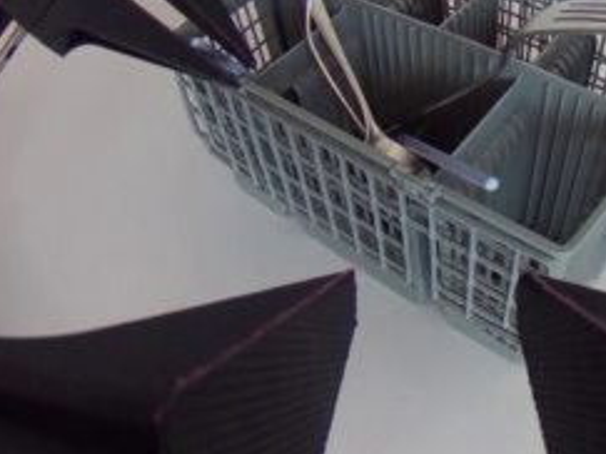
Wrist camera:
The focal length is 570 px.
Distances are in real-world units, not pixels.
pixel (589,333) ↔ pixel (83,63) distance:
0.51 m
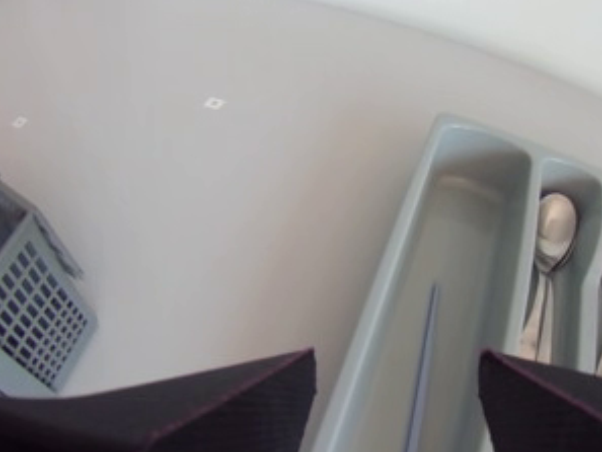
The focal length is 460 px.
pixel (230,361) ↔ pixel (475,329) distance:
0.17 m
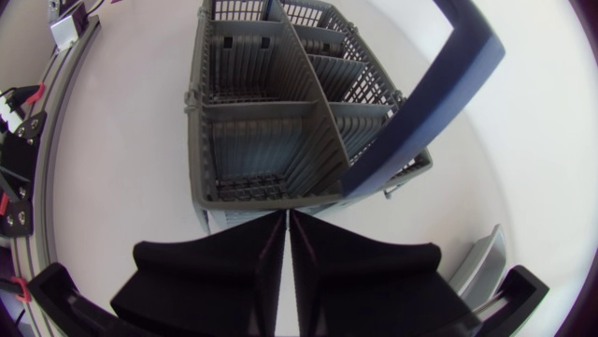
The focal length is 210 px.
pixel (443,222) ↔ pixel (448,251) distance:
0.05 m
